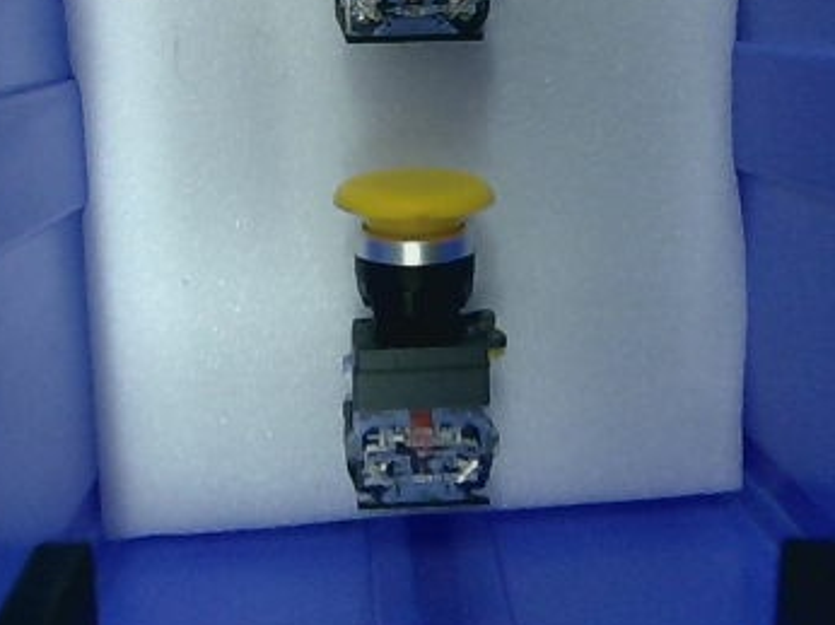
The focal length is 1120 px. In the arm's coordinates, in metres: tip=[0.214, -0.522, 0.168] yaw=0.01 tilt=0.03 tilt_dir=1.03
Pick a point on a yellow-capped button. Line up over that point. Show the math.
Yellow-capped button: at (404, 203)
Spot straight below the gripper: (407, 366)
Offset right in the image ≈ -0.001 m
Offset up in the image ≈ 0.039 m
Image right, in the arm's axes = (cos(yaw), sin(yaw)) = (cos(0.01), sin(0.01)) = (1.000, 0.010)
Image up, in the arm's axes = (-sin(yaw), cos(yaw)) = (-0.010, 1.000)
Move = offset right × image right + offset up × image up = -0.001 × (1.000, 0.010) + 0.039 × (-0.010, 1.000) = (-0.001, 0.039) m
Goal = tip + move = (0.214, -0.522) + (-0.001, 0.039) = (0.213, -0.483) m
Length of the move = √((-0.001)² + 0.039²) = 0.039 m
Already lined up (within 0.02 m)? 0.039 ≥ 0.02, so no
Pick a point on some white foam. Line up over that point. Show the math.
White foam: at (232, 107)
Spot straight below the gripper: (407, 366)
Offset right in the image ≈ -0.042 m
Offset up in the image ≈ 0.061 m
Image right, in the arm's axes = (cos(yaw), sin(yaw)) = (cos(0.01), sin(0.01)) = (1.000, 0.010)
Image up, in the arm's axes = (-sin(yaw), cos(yaw)) = (-0.010, 1.000)
Move = offset right × image right + offset up × image up = -0.042 × (1.000, 0.010) + 0.061 × (-0.010, 1.000) = (-0.043, 0.061) m
Goal = tip + move = (0.214, -0.522) + (-0.043, 0.061) = (0.171, -0.461) m
Length of the move = √((-0.043)² + 0.061²) = 0.075 m
Already lined up (within 0.02 m)? 0.075 ≥ 0.02, so no
